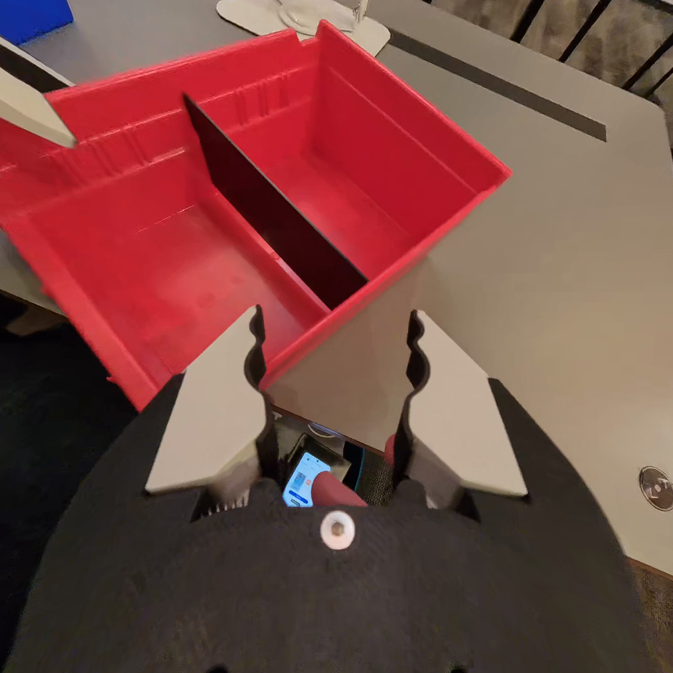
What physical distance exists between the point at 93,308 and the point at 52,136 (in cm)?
8.7

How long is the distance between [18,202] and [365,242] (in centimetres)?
25.5

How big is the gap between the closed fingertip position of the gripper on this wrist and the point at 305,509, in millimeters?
111

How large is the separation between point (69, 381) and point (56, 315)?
0.069m

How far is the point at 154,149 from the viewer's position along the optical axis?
216mm

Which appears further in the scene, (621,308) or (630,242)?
(630,242)

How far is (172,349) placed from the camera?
0.724 feet

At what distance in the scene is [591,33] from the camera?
2.339m

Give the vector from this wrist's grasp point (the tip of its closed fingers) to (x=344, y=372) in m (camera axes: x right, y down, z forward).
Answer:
(0.006, 0.046, 0.089)

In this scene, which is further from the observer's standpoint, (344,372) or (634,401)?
(634,401)

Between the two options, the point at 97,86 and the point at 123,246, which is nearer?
the point at 97,86

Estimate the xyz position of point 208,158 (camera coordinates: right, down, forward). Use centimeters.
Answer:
(-10.9, -15.1, 23.8)

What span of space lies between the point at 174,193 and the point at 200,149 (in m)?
0.043

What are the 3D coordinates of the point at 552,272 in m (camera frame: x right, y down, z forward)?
(0.248, -0.074, 0.324)

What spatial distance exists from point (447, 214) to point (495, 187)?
0.152ft

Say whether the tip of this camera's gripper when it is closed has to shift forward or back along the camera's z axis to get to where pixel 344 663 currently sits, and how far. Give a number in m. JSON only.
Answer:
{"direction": "back", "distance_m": 0.115}

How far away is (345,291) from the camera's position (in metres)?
0.207

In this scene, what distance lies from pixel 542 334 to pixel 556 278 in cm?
8.1

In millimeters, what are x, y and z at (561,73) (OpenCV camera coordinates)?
(400, -468, 503)

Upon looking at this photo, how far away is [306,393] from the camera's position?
23.0 cm

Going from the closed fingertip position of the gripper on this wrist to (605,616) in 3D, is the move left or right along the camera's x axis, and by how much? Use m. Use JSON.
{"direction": "right", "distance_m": 0.041}

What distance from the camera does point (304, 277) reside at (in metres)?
0.242

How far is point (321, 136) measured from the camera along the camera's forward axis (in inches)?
12.02

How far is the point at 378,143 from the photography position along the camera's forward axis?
266 mm

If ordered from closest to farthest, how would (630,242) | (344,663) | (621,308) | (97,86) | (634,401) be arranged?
(344,663) → (97,86) → (634,401) → (621,308) → (630,242)

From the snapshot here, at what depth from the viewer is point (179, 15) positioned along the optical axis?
1.259 feet

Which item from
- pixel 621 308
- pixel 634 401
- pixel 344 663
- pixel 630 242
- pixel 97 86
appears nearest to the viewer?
pixel 344 663
